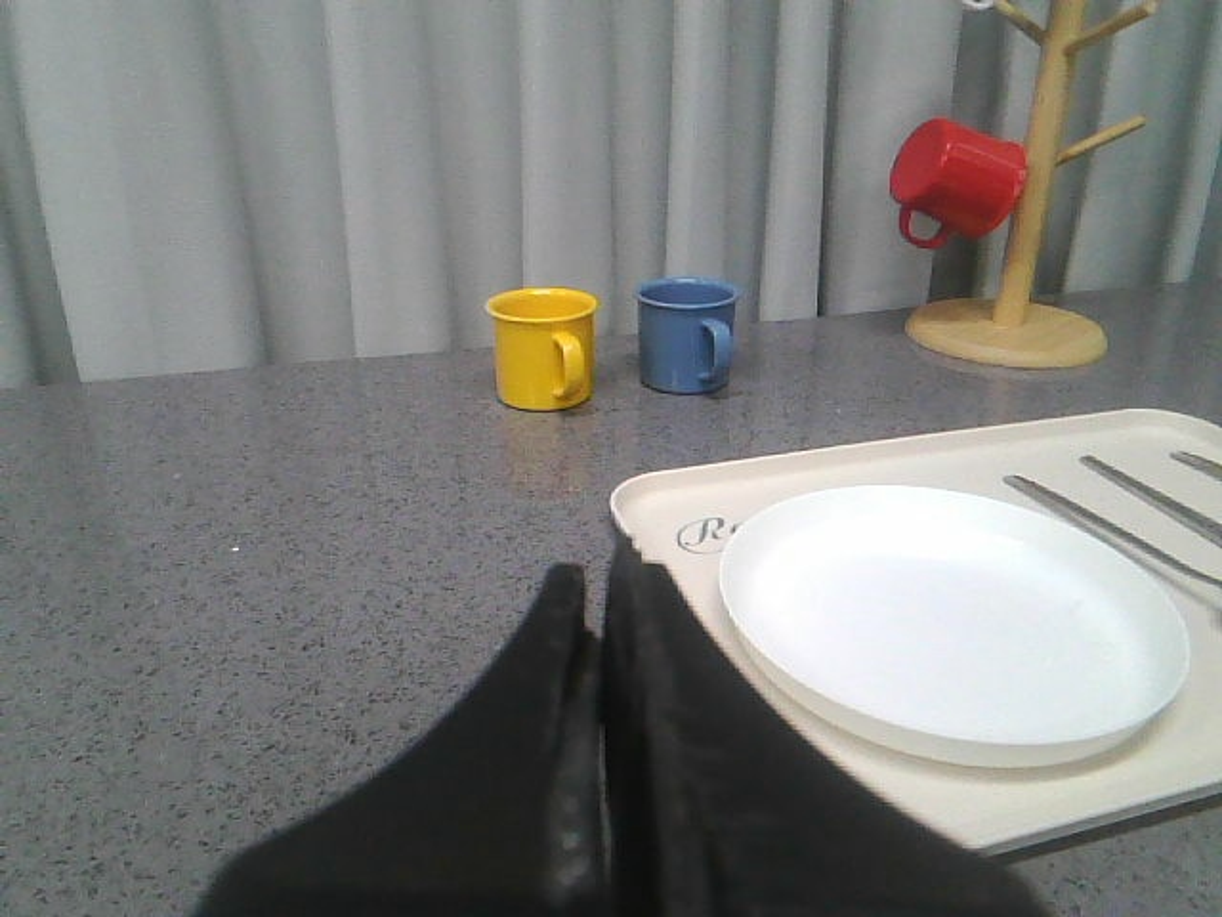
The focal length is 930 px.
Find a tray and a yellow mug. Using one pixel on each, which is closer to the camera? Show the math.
Tray: pixel (680, 514), depth: about 50.3 cm
Yellow mug: pixel (545, 323), depth: about 61.6 cm
Depths: 50.3 < 61.6
Answer: tray
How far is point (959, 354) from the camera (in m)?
0.740
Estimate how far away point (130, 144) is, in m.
0.651
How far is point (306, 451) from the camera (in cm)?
58.8
